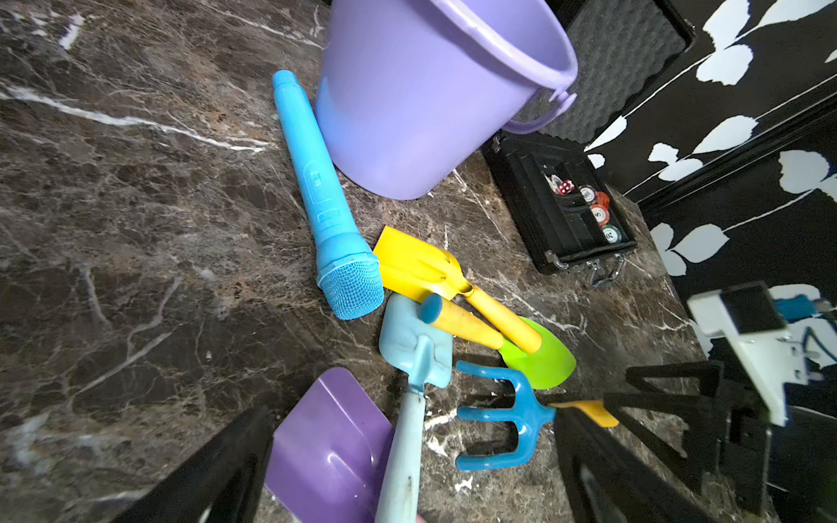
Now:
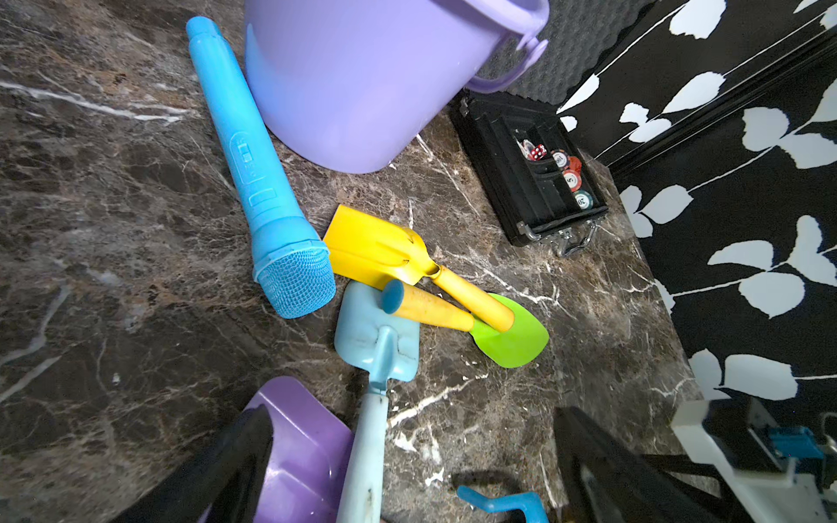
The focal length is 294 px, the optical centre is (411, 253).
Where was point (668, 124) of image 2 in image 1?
[700, 164]
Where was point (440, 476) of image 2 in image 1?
[468, 484]
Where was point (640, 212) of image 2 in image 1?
[672, 250]
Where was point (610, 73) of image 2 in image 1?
[638, 115]
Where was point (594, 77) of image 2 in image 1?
[621, 119]
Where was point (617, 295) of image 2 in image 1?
[647, 331]
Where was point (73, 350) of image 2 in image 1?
[180, 328]
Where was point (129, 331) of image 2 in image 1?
[219, 318]
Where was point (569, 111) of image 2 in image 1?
[597, 149]
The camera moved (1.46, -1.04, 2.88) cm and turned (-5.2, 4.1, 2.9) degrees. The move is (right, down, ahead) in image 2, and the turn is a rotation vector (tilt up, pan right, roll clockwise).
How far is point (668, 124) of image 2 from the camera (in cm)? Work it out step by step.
Match in image 1: (700, 164)
Lens distortion: small
Corrected for the turn = (700, 164) rotated by (5.2, -4.1, -2.9) degrees = (665, 127)
Shift in x = 665 - 668 = -3 px, too small to triangulate
Depth by eye ~ 69.8 cm
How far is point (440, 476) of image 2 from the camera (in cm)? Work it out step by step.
Match in image 1: (468, 484)
Lens distortion: small, but non-square pixels can throw off triangulation
Depth by eye ~ 22.2 cm
